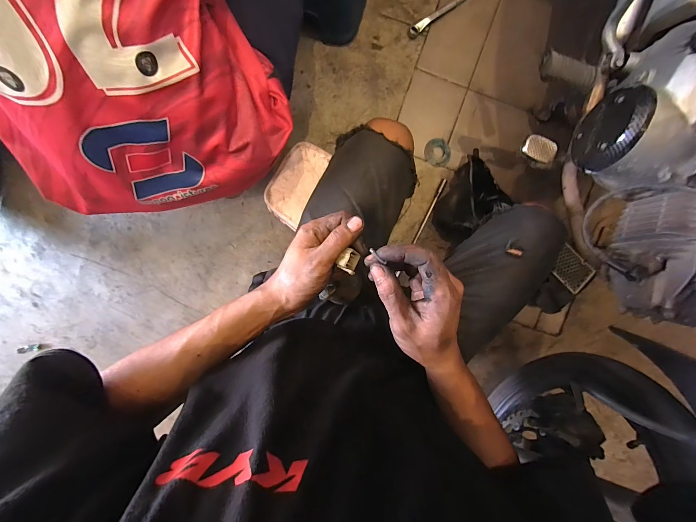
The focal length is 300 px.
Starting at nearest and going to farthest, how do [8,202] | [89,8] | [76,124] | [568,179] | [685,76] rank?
[89,8]
[76,124]
[685,76]
[568,179]
[8,202]

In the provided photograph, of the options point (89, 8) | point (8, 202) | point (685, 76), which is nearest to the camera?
point (89, 8)

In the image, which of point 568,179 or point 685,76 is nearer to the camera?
point 685,76

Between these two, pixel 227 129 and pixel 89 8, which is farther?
pixel 227 129

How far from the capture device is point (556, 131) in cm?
78.5

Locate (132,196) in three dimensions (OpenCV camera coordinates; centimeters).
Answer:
(-32.6, -9.8, 44.8)

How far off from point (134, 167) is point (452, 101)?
743 millimetres

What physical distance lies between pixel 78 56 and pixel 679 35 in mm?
778

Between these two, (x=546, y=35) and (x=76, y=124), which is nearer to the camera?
(x=76, y=124)

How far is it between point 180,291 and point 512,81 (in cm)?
105.8

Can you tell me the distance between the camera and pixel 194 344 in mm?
305

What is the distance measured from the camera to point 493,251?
484mm

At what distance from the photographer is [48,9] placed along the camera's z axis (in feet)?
0.853

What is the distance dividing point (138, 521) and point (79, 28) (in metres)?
0.391

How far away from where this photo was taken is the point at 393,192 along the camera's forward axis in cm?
51.0

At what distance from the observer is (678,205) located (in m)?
0.432

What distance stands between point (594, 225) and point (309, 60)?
2.918 ft

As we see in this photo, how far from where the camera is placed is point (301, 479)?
0.543 ft

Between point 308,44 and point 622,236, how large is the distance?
803 mm

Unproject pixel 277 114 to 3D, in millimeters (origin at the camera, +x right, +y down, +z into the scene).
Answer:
(-112, -231, 466)

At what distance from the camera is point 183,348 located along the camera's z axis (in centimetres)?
30.2

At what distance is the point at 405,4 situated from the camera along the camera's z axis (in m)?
0.756

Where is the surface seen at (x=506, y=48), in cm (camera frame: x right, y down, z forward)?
(41.8, -56.1, 78.3)
